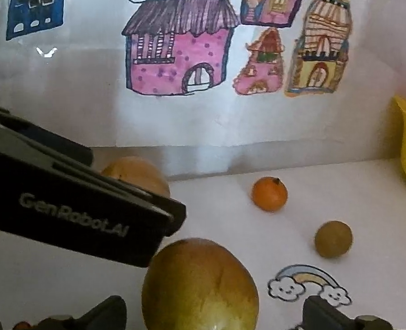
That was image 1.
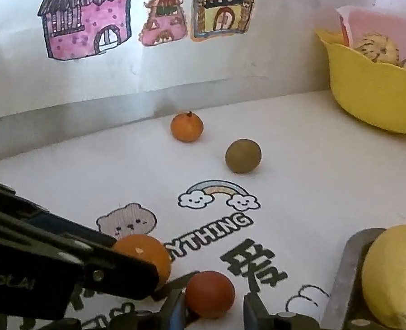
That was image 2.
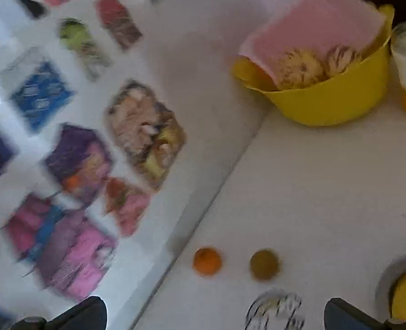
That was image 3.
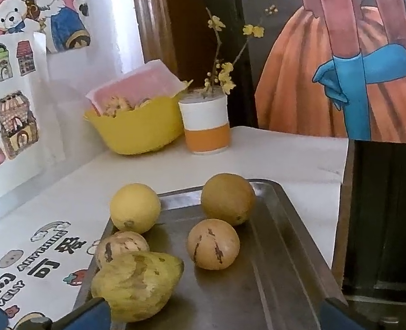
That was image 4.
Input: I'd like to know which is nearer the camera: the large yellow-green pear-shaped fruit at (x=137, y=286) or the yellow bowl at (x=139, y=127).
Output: large yellow-green pear-shaped fruit
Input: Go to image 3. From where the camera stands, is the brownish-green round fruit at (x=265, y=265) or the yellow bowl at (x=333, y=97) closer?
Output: brownish-green round fruit
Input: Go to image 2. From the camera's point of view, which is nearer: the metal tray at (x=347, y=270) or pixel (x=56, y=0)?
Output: metal tray at (x=347, y=270)
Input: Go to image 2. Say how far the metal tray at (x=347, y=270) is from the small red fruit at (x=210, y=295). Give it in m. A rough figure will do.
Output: 0.09
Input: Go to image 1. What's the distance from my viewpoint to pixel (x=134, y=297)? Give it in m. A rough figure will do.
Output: 0.17
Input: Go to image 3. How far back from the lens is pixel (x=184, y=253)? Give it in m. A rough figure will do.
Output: 0.38
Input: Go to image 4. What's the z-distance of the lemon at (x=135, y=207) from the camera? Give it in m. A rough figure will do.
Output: 0.34
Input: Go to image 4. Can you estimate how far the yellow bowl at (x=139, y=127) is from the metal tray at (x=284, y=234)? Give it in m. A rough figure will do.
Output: 0.35
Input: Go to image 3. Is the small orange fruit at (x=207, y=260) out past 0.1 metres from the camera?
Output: Yes
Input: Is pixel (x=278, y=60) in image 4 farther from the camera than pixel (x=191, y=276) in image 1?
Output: Yes
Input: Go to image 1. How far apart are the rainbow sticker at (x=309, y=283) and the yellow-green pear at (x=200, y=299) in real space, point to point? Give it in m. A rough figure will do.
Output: 0.11
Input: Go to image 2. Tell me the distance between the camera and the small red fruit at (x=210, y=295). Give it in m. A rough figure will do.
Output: 0.14
